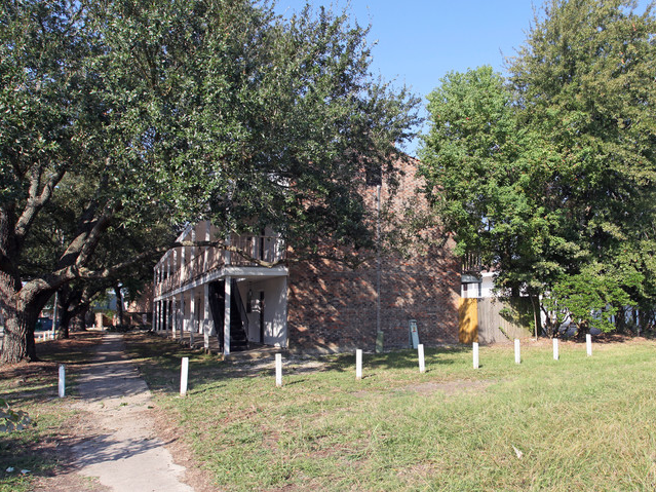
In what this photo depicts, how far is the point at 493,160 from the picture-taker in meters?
18.1

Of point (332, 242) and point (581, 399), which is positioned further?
point (332, 242)

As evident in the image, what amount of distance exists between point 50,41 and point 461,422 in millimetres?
11175

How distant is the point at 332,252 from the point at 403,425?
38.9 ft

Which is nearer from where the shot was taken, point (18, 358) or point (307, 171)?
point (307, 171)

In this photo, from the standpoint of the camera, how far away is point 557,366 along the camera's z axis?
13307mm

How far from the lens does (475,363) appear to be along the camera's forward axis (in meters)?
13.4

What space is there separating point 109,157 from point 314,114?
14.2ft

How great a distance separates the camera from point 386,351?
19.0 meters

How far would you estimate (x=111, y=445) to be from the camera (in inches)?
282

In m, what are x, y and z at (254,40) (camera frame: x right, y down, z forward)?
(-1.84, -5.11, 12.81)

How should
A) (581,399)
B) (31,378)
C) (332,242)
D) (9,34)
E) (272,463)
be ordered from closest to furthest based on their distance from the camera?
1. (272,463)
2. (581,399)
3. (9,34)
4. (31,378)
5. (332,242)

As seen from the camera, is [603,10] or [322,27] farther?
[603,10]

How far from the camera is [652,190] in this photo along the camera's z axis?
19.9 meters

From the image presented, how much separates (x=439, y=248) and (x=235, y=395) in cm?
1355

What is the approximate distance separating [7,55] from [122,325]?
43.2 metres

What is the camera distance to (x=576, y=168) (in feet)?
61.3

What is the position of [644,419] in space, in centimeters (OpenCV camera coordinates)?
(385, 211, 626)

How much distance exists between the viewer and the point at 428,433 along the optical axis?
6.29 meters

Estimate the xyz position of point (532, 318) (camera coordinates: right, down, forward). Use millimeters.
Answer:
(9231, 3292, 23241)

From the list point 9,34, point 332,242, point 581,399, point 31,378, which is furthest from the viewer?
point 332,242

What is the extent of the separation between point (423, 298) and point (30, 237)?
17.6 m

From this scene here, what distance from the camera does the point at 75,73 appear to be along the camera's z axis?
1084cm
